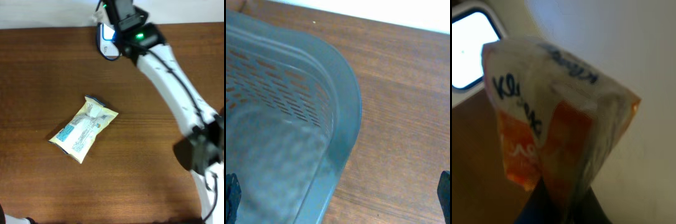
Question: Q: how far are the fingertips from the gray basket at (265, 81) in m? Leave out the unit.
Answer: 0.208

